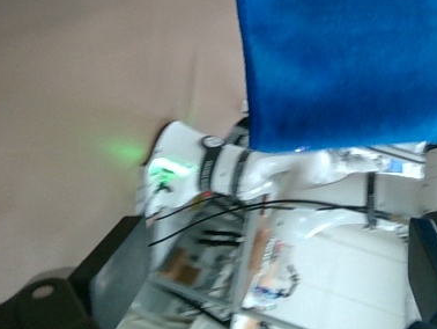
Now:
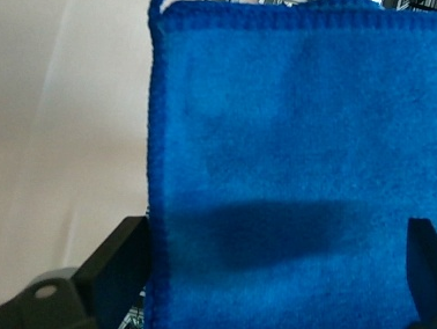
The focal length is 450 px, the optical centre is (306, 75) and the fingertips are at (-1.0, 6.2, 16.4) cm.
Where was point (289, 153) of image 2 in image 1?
[314, 0]
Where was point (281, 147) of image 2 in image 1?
out of view
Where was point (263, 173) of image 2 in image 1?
[300, 12]
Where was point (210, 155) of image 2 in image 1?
[271, 4]
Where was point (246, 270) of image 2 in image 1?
[297, 69]
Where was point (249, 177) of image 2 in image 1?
[293, 15]
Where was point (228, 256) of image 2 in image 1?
[286, 60]
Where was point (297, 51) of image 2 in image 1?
out of view
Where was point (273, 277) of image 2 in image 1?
[313, 73]
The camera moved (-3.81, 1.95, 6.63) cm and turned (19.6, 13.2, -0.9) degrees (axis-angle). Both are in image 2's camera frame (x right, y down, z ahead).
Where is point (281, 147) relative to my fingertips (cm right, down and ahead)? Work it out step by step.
Match in image 1: out of view, so can't triangulate
Depth by eye ≈ 14.9 cm
Right of the camera = (x - centre x) * depth / focal length = (281 - 306) * 14.9 / 450 = -0.8 cm
Down from the camera = (y - centre y) * depth / focal length = (147 - 75) * 14.9 / 450 = 2.4 cm
From the fingertips = (right, down, depth) - fingertips = (-0.8, 2.4, 14.9) - (-1.0, 6.2, 16.4) = (0.2, -3.8, -1.5) cm
Between the fingers? no
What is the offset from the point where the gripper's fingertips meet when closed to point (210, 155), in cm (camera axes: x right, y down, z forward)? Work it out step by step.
Match in image 1: (271, 4)
Lens distortion: small
Without the rotation = (271, 4) rotated by (-19.6, -13.2, 0.9) degrees = (161, 159)
Parallax in x = 161 - 210 = -49 px
Pixels from centre = 161 - 306 = -145 px
Depth = (focal length * move right - pixels from centre * move ahead) / parallax = (450 * (-3.81) - (-145) * 6.63) / (-49) = (-1714.5 - (-961.35)) / (-49) = -753.15 / (-49) = 15.4 cm
Right of the camera = (x - centre x) * depth / focal length = (210 - 306) * 15.4 / 450 = -3.3 cm
Down from the camera = (y - centre y) * depth / focal length = (155 - 75) * 15.4 / 450 = 2.7 cm
From the fingertips = (right, down, depth) - fingertips = (-3.3, 2.7, 15.4) - (-1.0, 6.2, 16.4) = (-2.3, -3.5, -1.0) cm
Between the fingers? no
